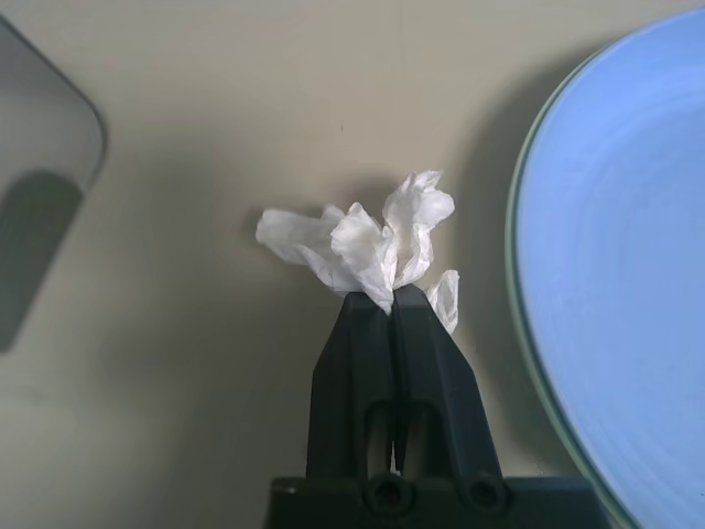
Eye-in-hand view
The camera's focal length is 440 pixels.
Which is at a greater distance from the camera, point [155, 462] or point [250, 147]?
point [250, 147]
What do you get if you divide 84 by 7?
Dividing 84 by 7 gives 12.
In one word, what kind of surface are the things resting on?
Table
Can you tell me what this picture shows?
A black gripper holds a crumpled white tissue above a pale surface, with part of a blue plate on the right and a grey object on the left.
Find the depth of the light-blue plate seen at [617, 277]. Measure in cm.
13.6 cm
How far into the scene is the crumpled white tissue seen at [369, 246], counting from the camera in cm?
11.3 cm
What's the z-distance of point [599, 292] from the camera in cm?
13.5 cm
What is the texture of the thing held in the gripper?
Crumpled and wrinkled
